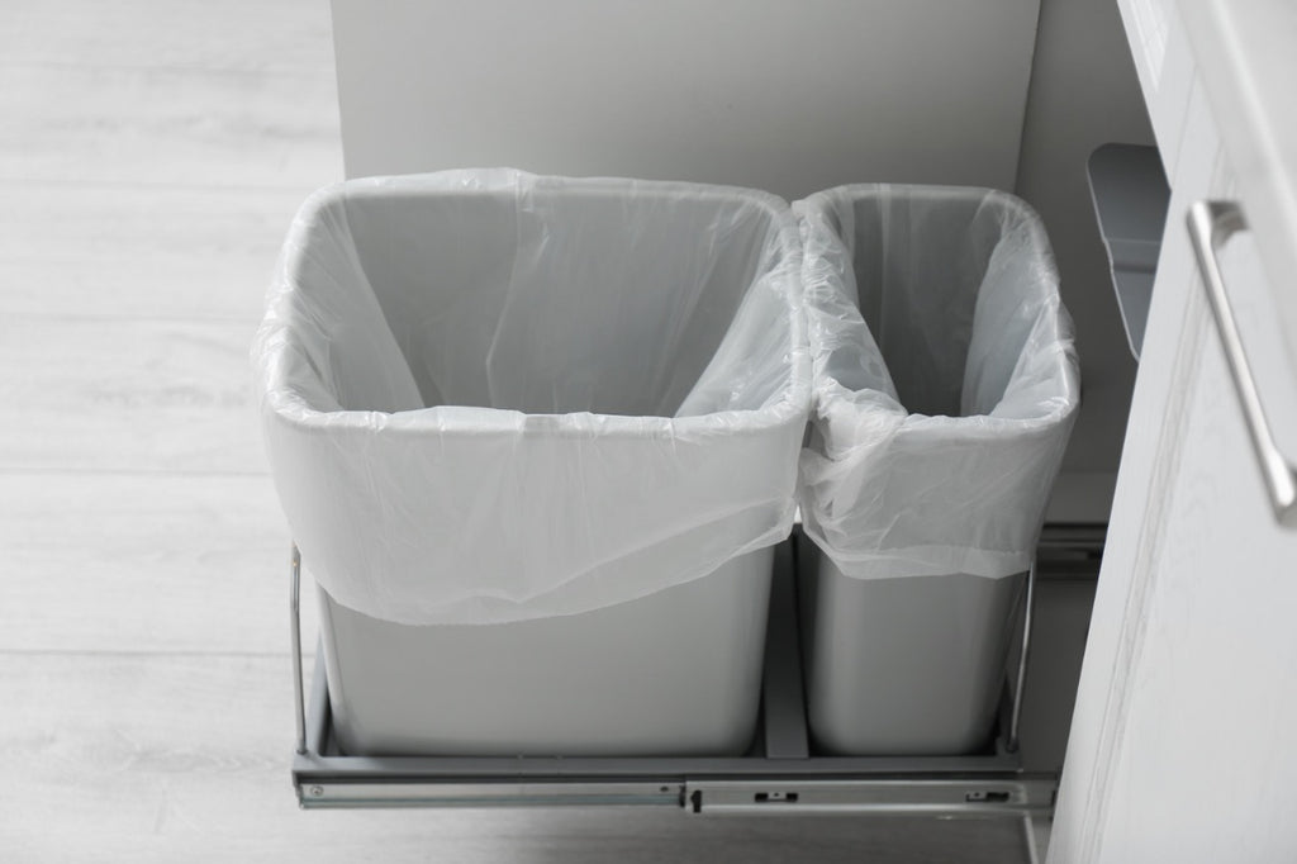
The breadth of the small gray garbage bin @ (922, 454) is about 0.15 metres.
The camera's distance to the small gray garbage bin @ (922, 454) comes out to 1.34 metres.
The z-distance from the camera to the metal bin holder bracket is 1.46 metres.
